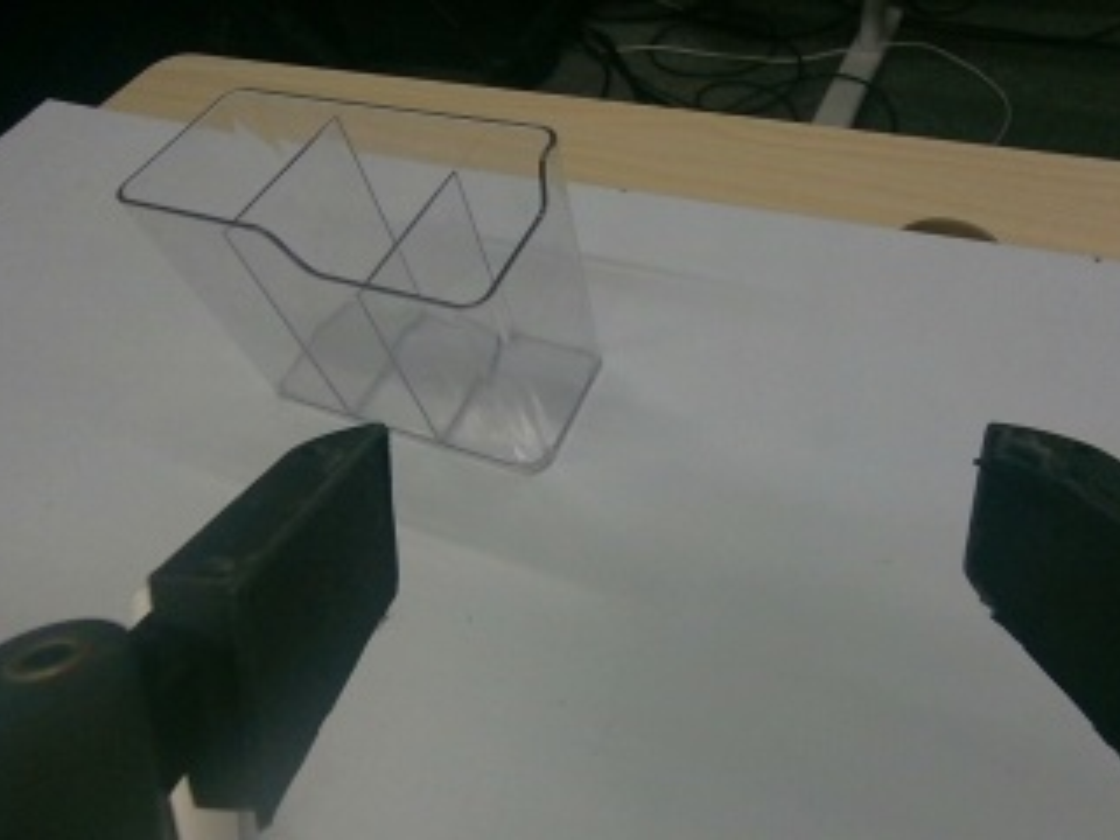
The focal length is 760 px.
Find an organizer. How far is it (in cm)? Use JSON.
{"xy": [358, 222], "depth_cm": 27.0}
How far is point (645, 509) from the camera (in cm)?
25.8
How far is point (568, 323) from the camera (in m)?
0.260
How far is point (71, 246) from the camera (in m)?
0.394
